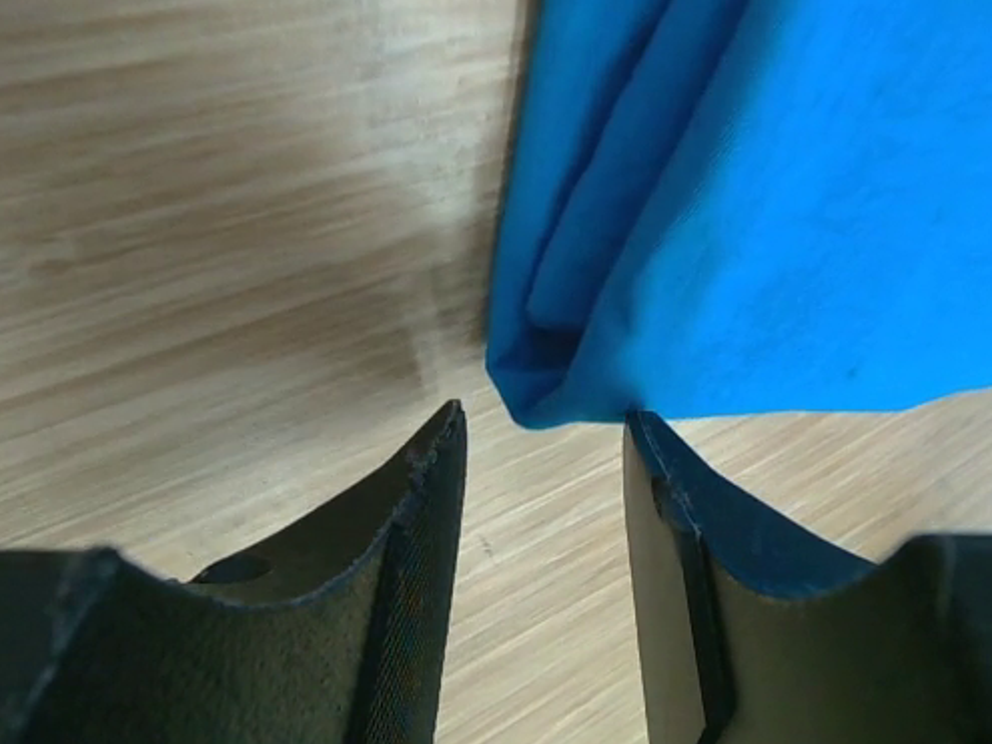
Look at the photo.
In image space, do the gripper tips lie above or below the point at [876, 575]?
above
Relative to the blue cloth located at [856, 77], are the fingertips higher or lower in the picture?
lower
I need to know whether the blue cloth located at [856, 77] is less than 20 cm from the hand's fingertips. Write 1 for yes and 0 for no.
1
